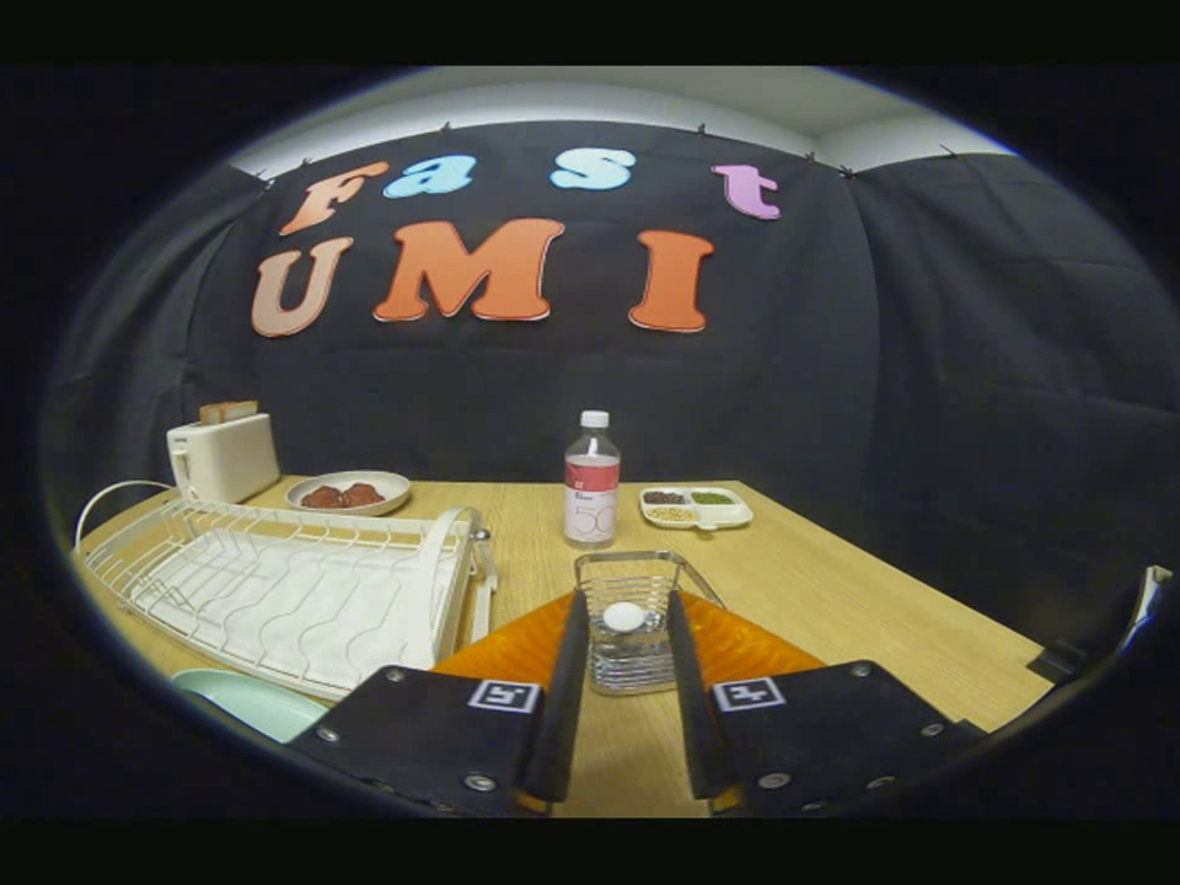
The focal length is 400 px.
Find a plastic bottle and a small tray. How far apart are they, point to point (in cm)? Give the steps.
Plastic bottle: pixel (590, 452), depth ≈ 41.9 cm
Small tray: pixel (711, 514), depth ≈ 52.4 cm
Difference across the image ≈ 18.0 cm
Depth difference = 52.4 − 41.9 = 10.5 cm
Distance = √(difference across the image² + depth difference²) = √(18.0² + 10.5²) = 20.8 cm
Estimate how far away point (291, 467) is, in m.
0.629
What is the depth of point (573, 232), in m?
0.623
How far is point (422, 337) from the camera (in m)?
0.624
